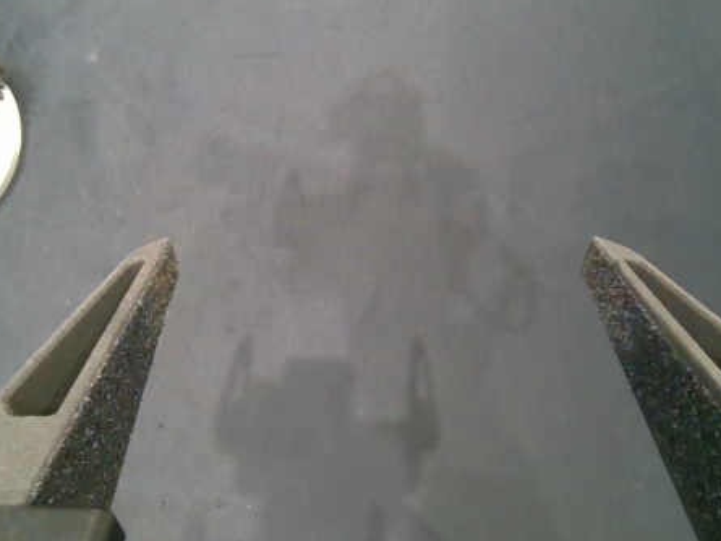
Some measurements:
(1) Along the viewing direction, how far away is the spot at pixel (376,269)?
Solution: 33.4 cm or so.
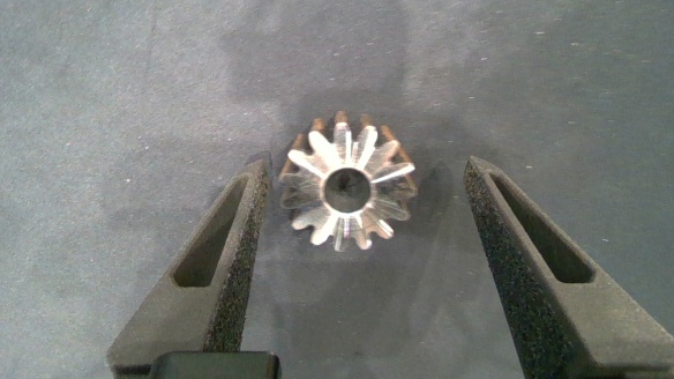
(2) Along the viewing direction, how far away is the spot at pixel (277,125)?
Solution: 13.3 cm or so.
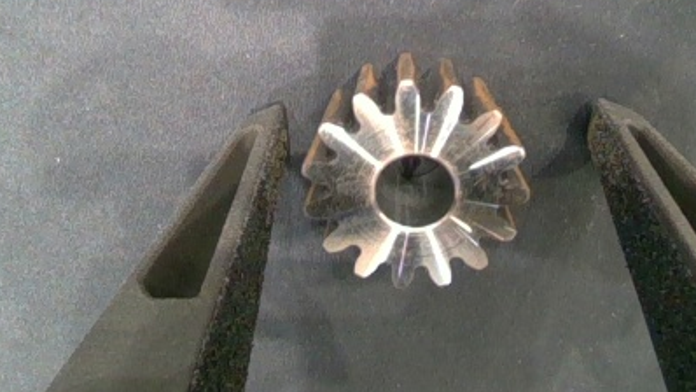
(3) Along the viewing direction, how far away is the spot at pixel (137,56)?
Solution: 12.3 cm or so.
